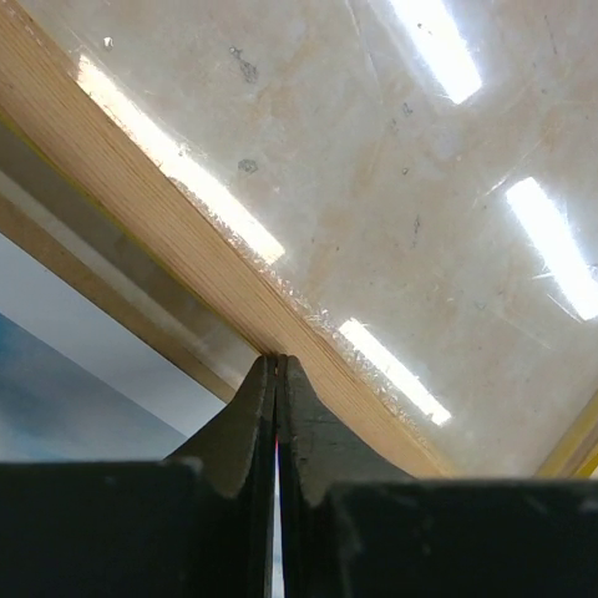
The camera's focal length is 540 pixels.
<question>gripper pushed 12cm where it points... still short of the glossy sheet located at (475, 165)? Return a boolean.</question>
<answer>false</answer>
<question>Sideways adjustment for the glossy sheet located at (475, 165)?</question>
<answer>7.1cm to the right</answer>
